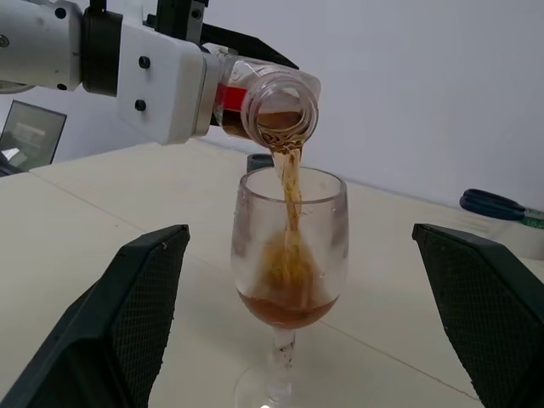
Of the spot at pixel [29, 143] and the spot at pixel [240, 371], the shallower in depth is the spot at pixel [240, 371].
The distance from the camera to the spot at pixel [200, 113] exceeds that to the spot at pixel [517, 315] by 9.7 cm.
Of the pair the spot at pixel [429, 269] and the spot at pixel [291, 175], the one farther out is the spot at pixel [291, 175].
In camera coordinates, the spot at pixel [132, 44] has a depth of 15.0 cm.
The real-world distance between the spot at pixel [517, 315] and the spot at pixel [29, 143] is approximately 113.8 cm.
